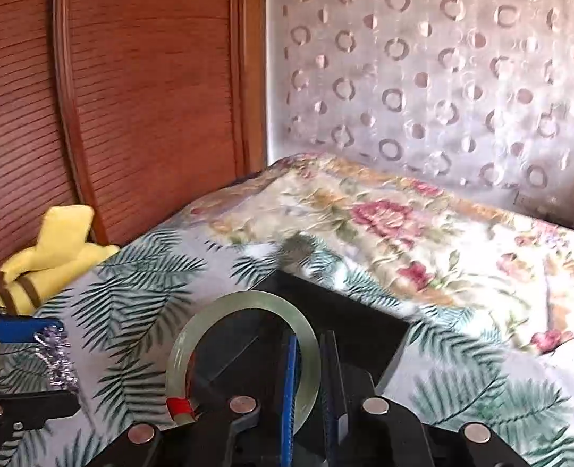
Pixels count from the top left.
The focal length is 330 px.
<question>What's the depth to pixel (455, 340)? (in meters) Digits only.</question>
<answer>0.270</answer>
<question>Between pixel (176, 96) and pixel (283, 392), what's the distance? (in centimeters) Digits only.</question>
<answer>111.6</answer>
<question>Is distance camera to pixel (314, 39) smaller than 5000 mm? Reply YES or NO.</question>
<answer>YES.</answer>
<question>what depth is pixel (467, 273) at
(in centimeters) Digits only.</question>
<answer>79.1</answer>
